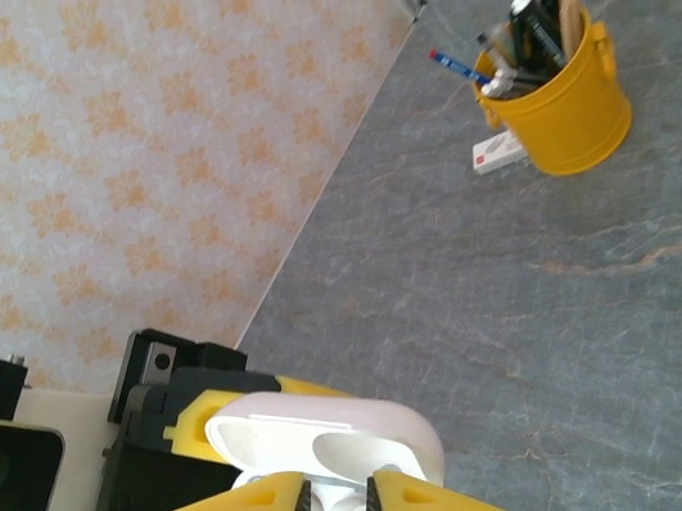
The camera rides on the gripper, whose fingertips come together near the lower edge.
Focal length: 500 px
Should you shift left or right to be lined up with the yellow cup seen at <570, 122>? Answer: right
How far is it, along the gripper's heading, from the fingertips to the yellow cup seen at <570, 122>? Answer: 36.7 cm
